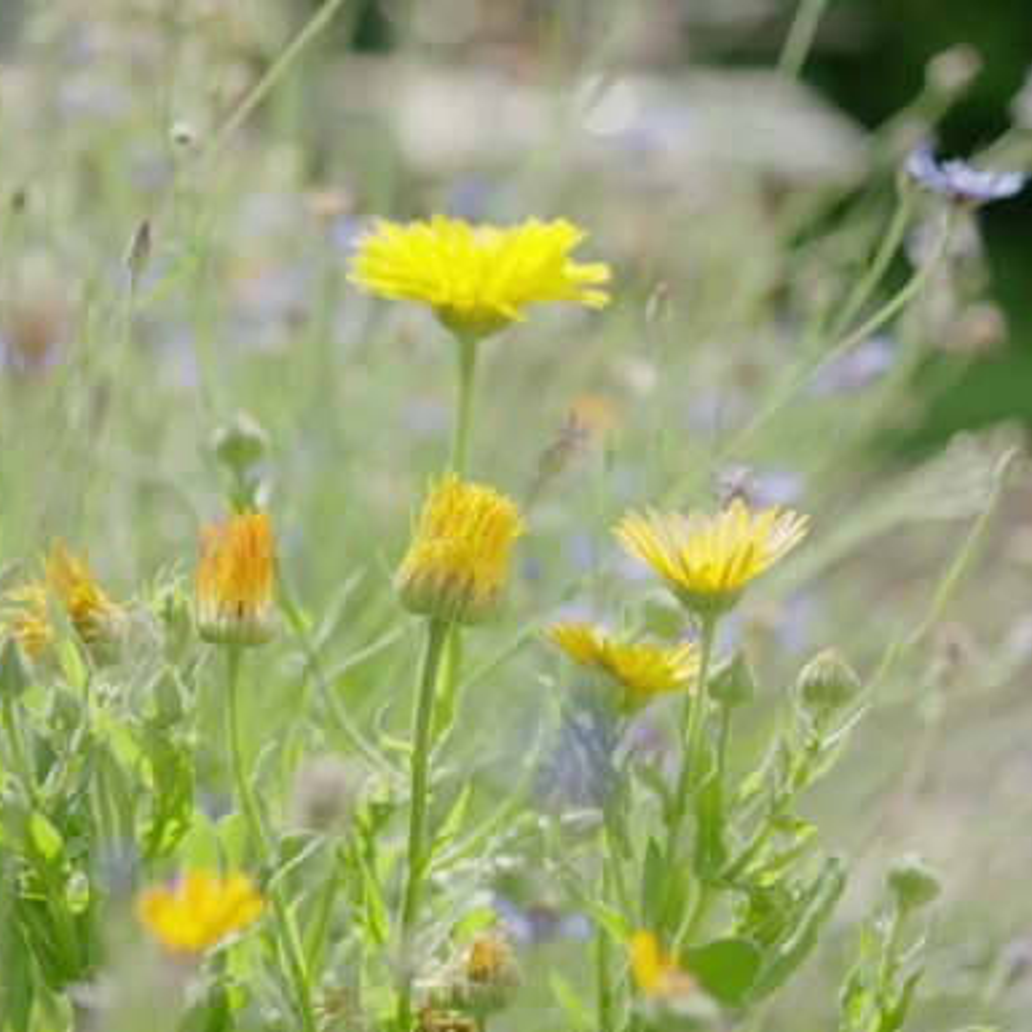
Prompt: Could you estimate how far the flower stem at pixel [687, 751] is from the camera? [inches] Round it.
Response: 32 inches

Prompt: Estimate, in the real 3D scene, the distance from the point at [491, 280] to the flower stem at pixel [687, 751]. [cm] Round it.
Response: 13 centimeters

